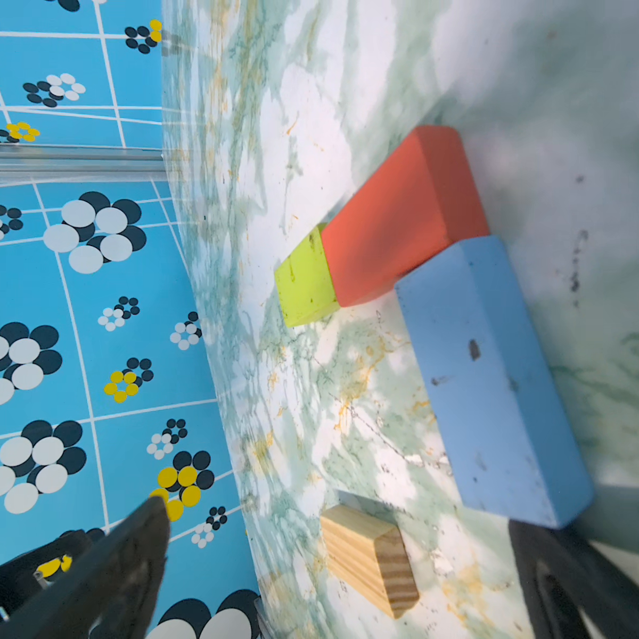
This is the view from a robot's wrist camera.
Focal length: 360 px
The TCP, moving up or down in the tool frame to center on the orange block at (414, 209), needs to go 6.9 cm up.
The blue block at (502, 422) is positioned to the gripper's right.
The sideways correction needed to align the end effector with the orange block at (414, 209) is 2.1 cm to the right.
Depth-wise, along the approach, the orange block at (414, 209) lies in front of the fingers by 3.3 cm.
